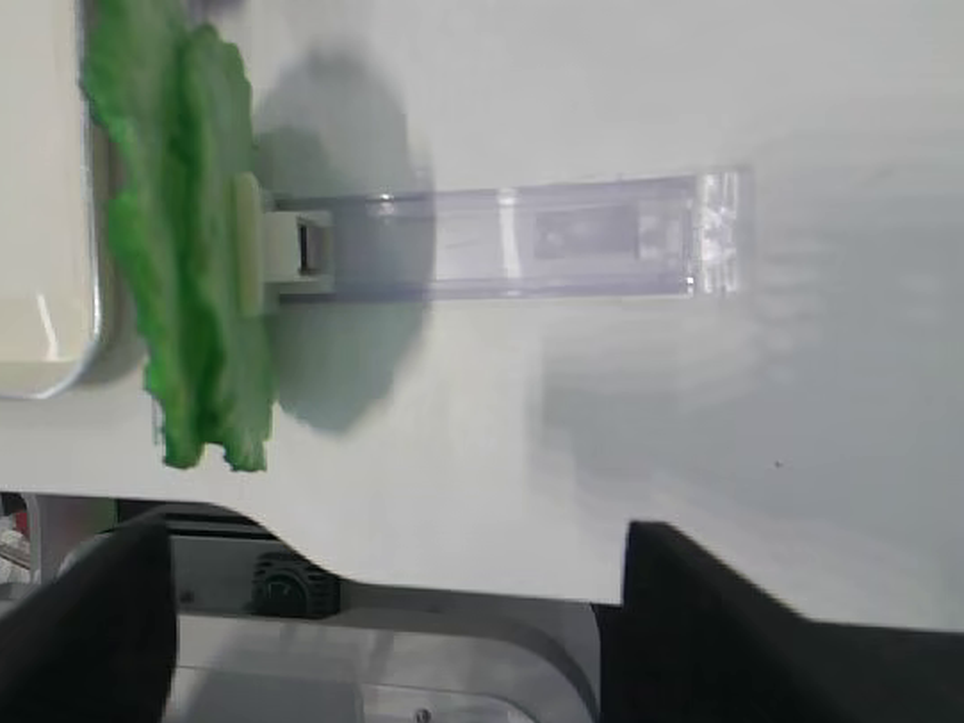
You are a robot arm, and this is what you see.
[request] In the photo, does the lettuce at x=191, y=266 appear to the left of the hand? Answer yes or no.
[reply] yes
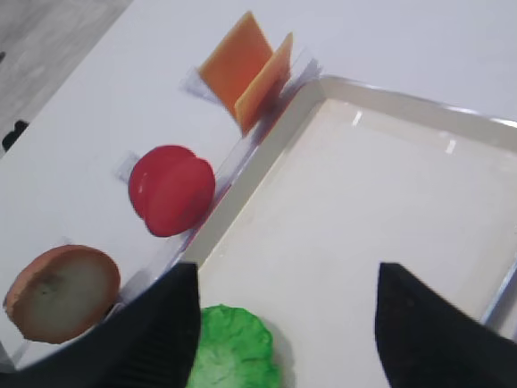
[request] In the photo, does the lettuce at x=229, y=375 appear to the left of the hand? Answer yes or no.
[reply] yes
